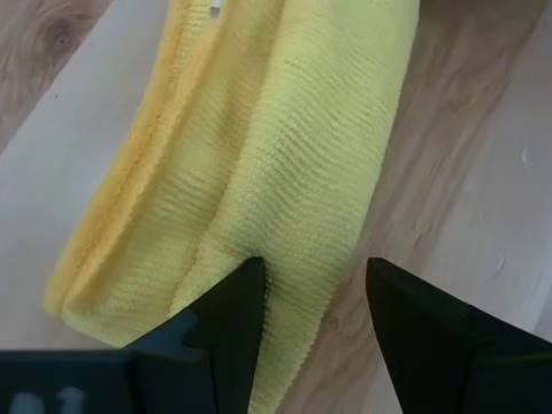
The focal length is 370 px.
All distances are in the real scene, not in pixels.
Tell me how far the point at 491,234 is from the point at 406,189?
0.03m

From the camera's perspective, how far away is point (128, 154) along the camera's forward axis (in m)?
0.10

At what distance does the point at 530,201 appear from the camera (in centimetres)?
12.1

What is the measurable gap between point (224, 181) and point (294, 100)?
29 mm

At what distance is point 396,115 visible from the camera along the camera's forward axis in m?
0.12

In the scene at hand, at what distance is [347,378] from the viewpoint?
0.11 m

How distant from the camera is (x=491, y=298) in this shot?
116 mm

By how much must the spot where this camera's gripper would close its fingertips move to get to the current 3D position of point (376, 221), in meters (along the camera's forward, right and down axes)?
(0.005, 0.020, -0.016)

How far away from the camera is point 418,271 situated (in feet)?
0.38

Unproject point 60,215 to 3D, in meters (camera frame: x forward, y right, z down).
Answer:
(0.104, -0.060, 0.002)

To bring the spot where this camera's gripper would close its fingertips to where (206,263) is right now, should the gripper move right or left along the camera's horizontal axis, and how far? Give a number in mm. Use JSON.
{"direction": "left", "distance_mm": 29}

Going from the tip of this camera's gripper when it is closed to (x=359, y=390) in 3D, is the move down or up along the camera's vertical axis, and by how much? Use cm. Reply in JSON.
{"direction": "down", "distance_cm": 3.4}

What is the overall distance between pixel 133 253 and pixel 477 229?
0.10 meters

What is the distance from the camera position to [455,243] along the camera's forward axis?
0.12 metres

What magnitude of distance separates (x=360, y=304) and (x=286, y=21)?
0.08 m

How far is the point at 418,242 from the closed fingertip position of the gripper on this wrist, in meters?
0.04

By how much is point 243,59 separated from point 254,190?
0.128ft

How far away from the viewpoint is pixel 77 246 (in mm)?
98

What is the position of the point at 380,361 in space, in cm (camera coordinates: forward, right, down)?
(11.1, 3.1, 4.6)

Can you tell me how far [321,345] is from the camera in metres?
0.11

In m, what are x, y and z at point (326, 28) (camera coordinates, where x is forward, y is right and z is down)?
(0.098, 0.013, -0.047)
